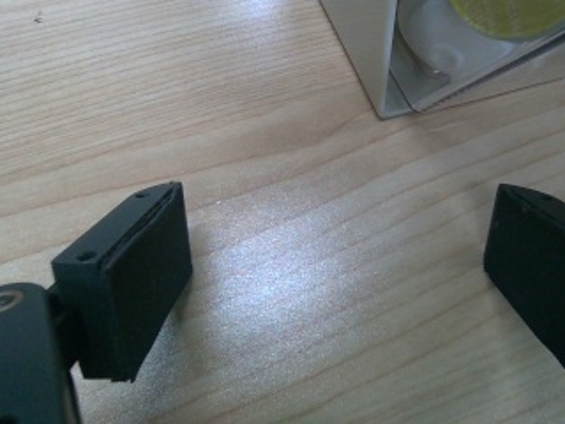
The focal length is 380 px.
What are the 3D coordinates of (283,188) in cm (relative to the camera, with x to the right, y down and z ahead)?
(0.1, -0.7, 11.2)

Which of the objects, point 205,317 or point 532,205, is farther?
point 205,317

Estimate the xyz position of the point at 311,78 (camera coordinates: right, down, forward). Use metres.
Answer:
(0.010, -0.045, 0.130)

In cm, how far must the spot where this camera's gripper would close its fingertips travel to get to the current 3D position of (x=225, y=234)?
3.1

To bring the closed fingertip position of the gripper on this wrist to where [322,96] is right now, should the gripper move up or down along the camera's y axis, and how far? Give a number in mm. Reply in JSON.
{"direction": "up", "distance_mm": 34}

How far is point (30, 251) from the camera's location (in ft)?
0.359

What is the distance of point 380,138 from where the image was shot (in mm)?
118

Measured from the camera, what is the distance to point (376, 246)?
10.3 cm

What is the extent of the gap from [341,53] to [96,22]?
9.1 cm

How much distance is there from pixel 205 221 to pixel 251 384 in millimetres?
45

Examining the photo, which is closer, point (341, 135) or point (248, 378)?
point (248, 378)

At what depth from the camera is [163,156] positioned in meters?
0.120

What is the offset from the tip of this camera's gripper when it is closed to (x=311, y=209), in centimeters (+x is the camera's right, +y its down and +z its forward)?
(-0.5, 0.4, 0.2)

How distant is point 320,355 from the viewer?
0.092m

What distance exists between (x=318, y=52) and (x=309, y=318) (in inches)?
3.62

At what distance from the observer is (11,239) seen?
11.1 cm

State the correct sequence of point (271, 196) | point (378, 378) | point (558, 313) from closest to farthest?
point (558, 313)
point (378, 378)
point (271, 196)

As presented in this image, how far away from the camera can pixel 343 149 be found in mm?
117

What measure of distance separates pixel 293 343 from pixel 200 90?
3.39 inches

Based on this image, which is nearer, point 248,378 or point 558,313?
point 558,313

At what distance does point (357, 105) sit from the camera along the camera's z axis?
0.124 m

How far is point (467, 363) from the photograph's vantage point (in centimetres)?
8.9

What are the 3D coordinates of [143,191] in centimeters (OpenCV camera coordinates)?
(-3.0, -0.4, 8.7)

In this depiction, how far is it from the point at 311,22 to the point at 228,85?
4.2 centimetres

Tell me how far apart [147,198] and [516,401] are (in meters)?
0.095

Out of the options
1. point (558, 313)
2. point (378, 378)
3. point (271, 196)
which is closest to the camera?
point (558, 313)

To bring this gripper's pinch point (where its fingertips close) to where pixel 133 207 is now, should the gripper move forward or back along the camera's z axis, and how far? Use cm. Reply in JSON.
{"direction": "back", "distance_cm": 2.7}
